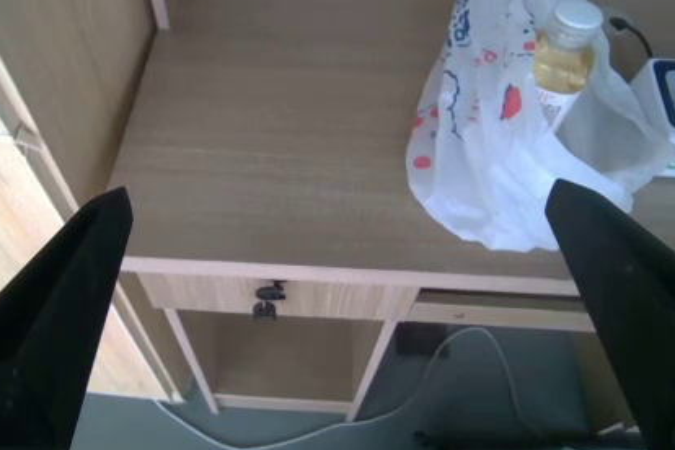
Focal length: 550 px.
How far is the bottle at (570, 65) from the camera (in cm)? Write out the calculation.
Real size ≈ 4.2 cm
Edge pixels: (536, 58), (590, 70)
Size in pixels = sqrt((590 - 536)^2 + (70 - 58)^2) = 55 px
Depth = focal length * real size / size in pixels = 550 * 4.2 / 55 = 42.0 cm
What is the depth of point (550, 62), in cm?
42.0
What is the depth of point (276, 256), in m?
0.476
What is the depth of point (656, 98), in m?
0.514
